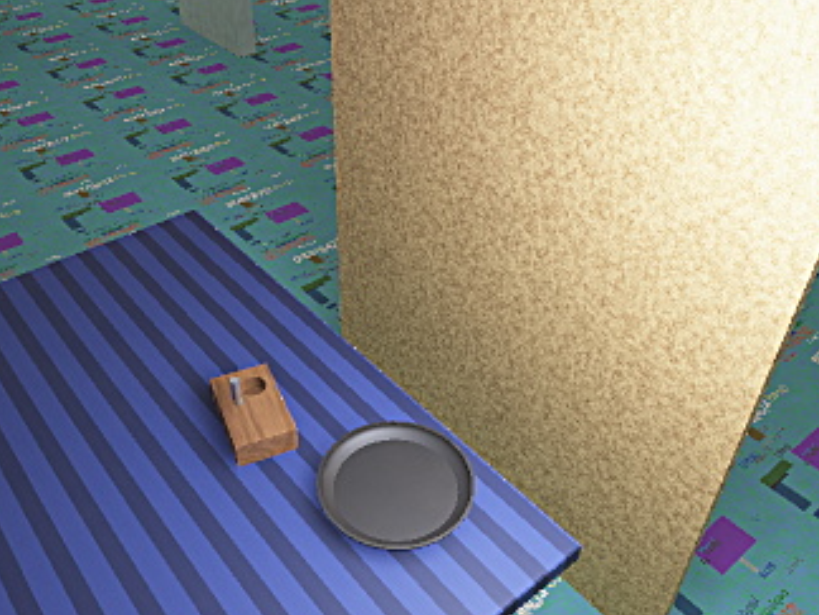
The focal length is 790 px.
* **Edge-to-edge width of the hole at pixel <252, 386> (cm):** 3.4
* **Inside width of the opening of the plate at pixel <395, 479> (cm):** 17.8
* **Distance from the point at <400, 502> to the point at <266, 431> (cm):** 18.3
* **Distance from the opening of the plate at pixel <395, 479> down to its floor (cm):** 1.3
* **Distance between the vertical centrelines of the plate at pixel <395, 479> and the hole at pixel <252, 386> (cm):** 22.7
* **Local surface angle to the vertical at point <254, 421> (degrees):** 90
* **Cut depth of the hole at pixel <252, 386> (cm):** 1.8
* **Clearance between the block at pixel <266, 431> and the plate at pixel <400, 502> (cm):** 4.2
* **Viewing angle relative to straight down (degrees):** 51
